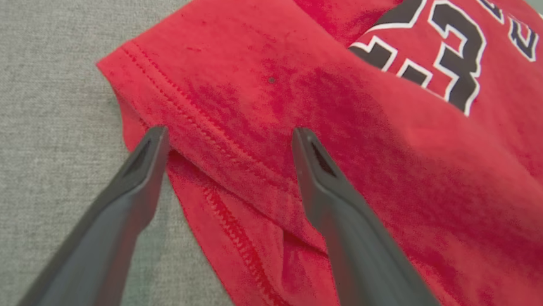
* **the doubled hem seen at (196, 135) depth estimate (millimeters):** 117
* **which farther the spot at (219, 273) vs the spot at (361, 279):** spot at (219, 273)
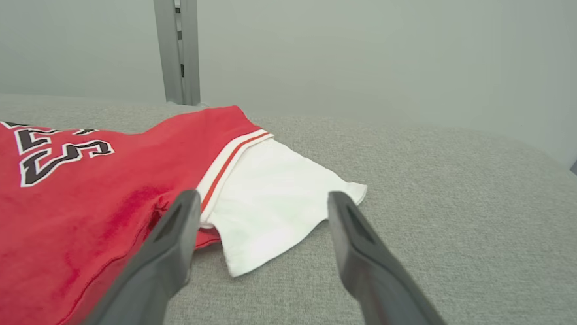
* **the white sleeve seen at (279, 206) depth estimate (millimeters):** 235
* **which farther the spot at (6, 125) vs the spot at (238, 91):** spot at (238, 91)
